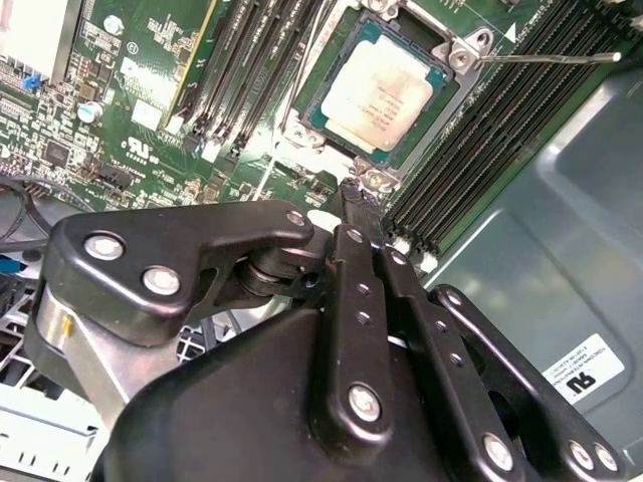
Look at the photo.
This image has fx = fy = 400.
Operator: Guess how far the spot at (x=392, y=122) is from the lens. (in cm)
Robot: Approximately 20 cm.
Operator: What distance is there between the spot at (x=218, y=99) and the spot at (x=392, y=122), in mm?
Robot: Approximately 86 mm.
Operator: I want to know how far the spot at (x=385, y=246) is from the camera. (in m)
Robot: Approximately 0.13 m.
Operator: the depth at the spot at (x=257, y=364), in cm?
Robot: Approximately 7 cm.
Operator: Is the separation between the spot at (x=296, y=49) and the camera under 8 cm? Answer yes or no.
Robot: No.
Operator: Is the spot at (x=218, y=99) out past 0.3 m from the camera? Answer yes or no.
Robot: No.
